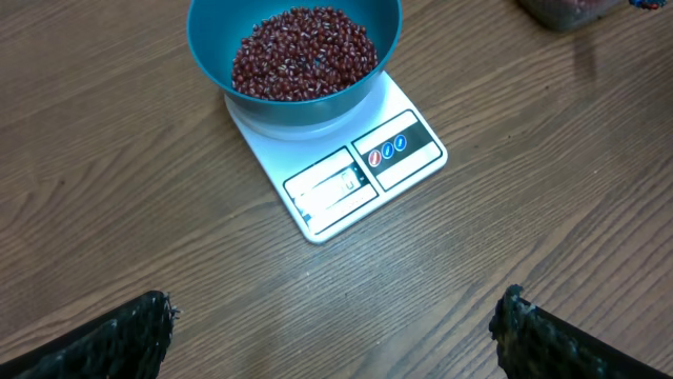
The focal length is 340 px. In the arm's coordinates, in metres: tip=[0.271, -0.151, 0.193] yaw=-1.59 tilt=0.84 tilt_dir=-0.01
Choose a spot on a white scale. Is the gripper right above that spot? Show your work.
White scale: pixel (342, 164)
Going straight down, the gripper lands at: (340, 322)
Error right in the picture ≈ 0.001 m
Error up in the picture ≈ 0.133 m
Picture right, in the arm's axes = (cos(yaw), sin(yaw)) = (cos(-1.59), sin(-1.59)) = (-0.019, -1.000)
Picture up, in the arm's axes = (-sin(yaw), cos(yaw)) = (1.000, -0.019)
Move = error right × picture right + error up × picture up = 0.001 × (-0.019, -1.000) + 0.133 × (1.000, -0.019) = (0.133, -0.004) m
Goal = tip + move = (0.271, -0.151) + (0.133, -0.004) = (0.404, -0.155) m
Length of the move = √(0.133² + (-0.004)²) = 0.133 m
Lined up (within 0.02 m)? 0.133 ≥ 0.02, so no
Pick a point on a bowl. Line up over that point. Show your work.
Bowl: pixel (221, 19)
Going straight down, the gripper lands at: (340, 322)
Error right in the picture ≈ -0.103 m
Error up in the picture ≈ 0.243 m
Picture right, in the arm's axes = (cos(yaw), sin(yaw)) = (cos(-1.59), sin(-1.59)) = (-0.019, -1.000)
Picture up, in the arm's axes = (-sin(yaw), cos(yaw)) = (1.000, -0.019)
Move = error right × picture right + error up × picture up = -0.103 × (-0.019, -1.000) + 0.243 × (1.000, -0.019) = (0.245, 0.098) m
Goal = tip + move = (0.271, -0.151) + (0.245, 0.098) = (0.516, -0.053) m
Length of the move = √(0.245² + 0.098²) = 0.264 m
Already lined up (within 0.02 m)? 0.264 ≥ 0.02, so no
